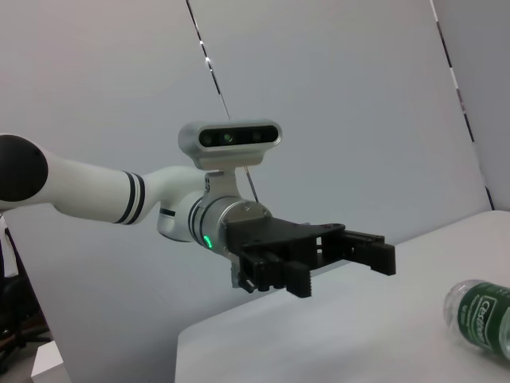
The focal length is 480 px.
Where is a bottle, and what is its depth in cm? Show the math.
Pixel: (482, 315)
Edges: (476, 279), (476, 346)
Apparent size = 346 − 279 = 67 px
Real size ≈ 6.1 cm
Depth = focal length × real size / apparent size = 480 × 6.1 / 67 = 43.7 cm
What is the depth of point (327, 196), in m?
0.862
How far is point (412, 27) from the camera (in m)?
0.851
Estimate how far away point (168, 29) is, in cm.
80.0
